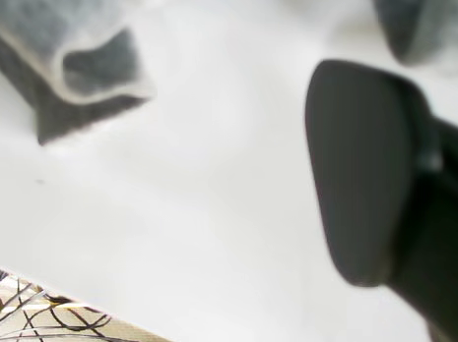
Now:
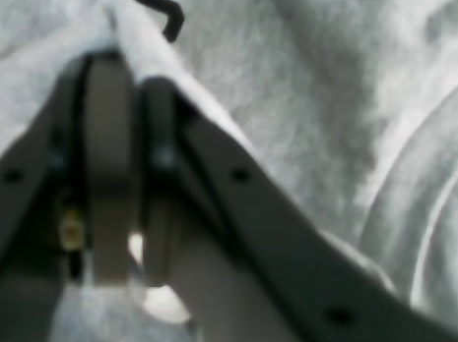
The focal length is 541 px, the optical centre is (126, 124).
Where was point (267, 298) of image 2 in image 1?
on the gripper
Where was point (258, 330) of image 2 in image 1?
on the gripper
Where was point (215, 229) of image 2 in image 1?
on the gripper
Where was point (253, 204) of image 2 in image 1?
on the gripper
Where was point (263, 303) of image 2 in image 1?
on the gripper
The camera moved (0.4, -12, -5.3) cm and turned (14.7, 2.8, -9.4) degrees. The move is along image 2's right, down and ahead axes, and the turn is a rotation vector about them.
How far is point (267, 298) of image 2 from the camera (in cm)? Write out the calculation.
Same point in image 1: it moves with the camera, so can't triangulate
Depth ≈ 6.4 cm
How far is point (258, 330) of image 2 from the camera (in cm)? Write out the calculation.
Same point in image 1: it moves with the camera, so can't triangulate
Depth ≈ 6.8 cm
